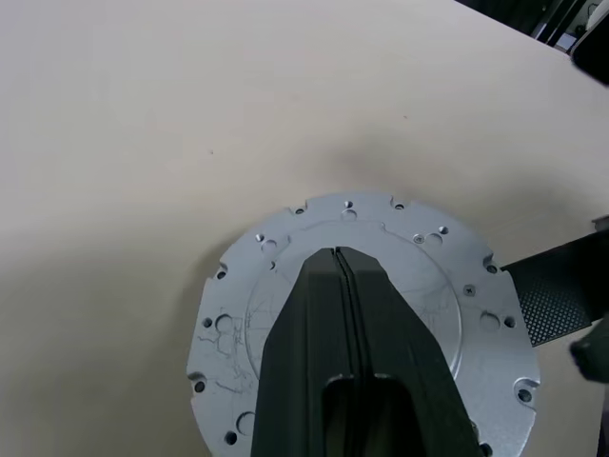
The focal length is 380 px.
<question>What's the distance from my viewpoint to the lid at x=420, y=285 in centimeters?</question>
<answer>11.4</answer>
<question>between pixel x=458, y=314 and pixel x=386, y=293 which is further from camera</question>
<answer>pixel x=458, y=314</answer>
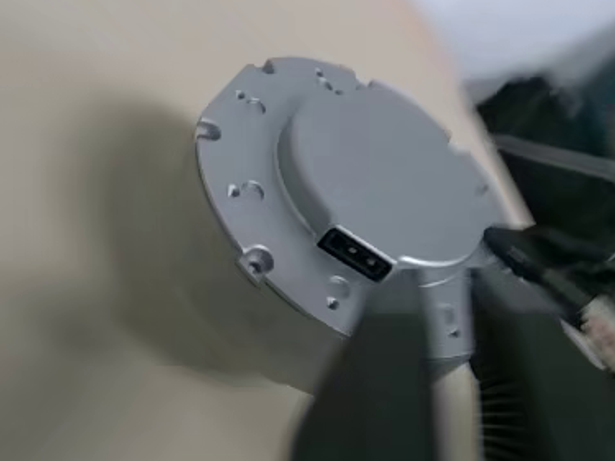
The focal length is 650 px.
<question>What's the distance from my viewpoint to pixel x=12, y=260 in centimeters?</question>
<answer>14.8</answer>
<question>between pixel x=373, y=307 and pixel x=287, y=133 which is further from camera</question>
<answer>pixel x=287, y=133</answer>
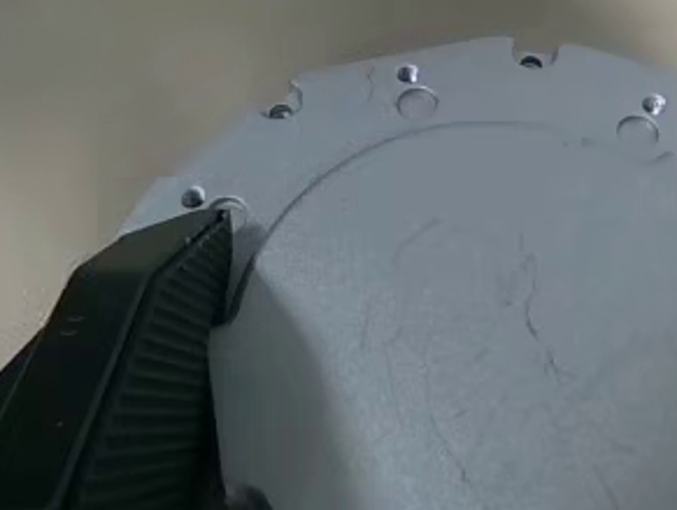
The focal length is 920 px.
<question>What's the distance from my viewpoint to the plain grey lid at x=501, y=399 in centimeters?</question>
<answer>8.6</answer>
